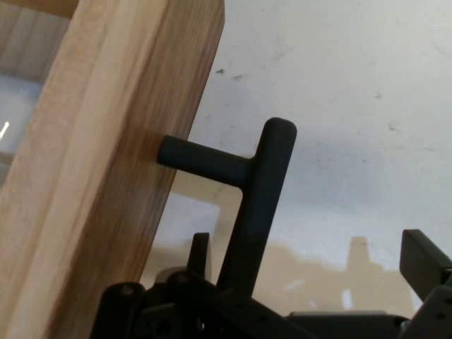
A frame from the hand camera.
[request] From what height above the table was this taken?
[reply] 24.7cm
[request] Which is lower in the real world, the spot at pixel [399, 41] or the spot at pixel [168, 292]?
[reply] The spot at pixel [399, 41]
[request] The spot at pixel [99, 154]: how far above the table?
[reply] 12.8cm
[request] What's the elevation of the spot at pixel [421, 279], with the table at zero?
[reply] 8.5cm
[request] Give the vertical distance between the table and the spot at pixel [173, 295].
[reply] 11.9cm
